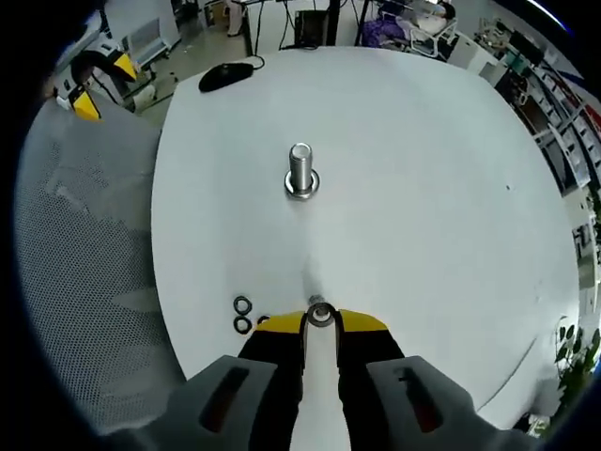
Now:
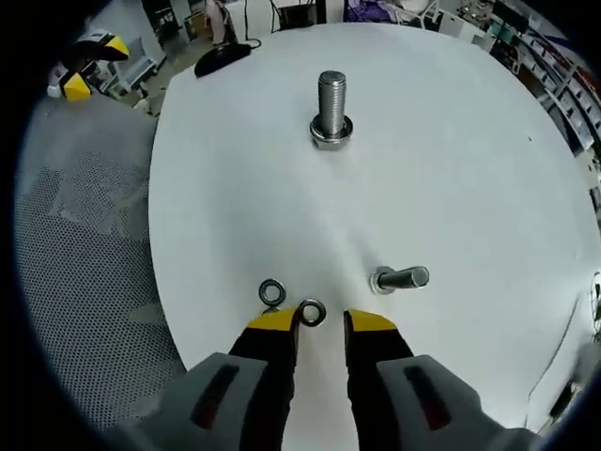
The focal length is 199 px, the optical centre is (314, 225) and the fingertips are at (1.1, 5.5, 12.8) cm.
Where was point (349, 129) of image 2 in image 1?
[317, 183]
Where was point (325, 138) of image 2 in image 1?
[295, 193]
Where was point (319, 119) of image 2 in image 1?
[292, 176]
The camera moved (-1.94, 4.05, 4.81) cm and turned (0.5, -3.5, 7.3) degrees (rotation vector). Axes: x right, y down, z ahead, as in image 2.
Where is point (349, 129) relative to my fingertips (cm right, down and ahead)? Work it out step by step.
Match in image 1: (317, 183)
Lens distortion: too large to triangulate
Depth by eye ~ 14.9 cm
Right of the camera ~ 2.9 cm
Down from the camera ~ -7.9 cm
From the fingertips = (right, down, depth) - fingertips = (2.9, -7.9, 14.9) - (1.1, 5.5, 12.8) = (1.8, -13.4, 2.1) cm
Between the fingers? no
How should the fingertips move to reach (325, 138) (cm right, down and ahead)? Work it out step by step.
Match in image 1: (295, 193)
Lens distortion: too large to triangulate
Depth by eye ~ 15.0 cm
Right of the camera ~ 0.9 cm
Down from the camera ~ -7.0 cm
From the fingertips = (right, down, depth) - fingertips = (0.9, -7.0, 15.0) - (1.1, 5.5, 12.8) = (-0.2, -12.5, 2.2) cm
Between the fingers? no
